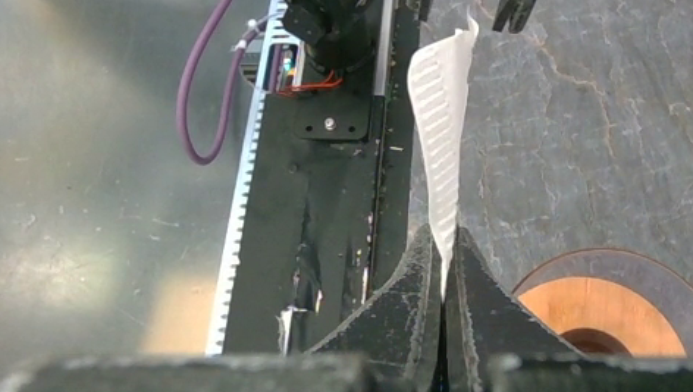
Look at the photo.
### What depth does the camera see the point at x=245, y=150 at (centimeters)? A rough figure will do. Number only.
61

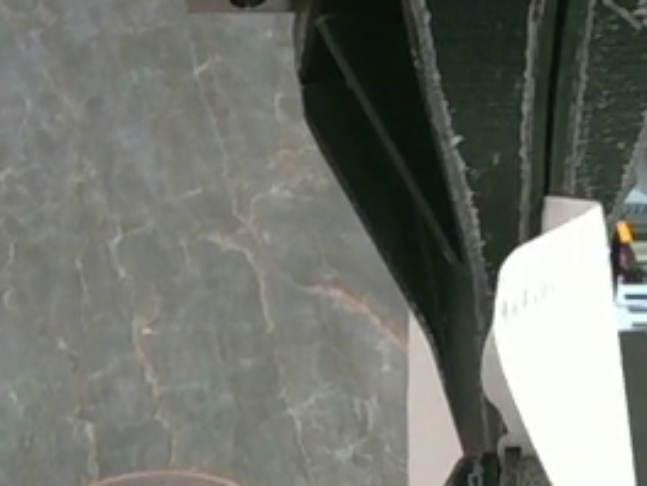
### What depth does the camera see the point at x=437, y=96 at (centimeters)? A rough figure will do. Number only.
13

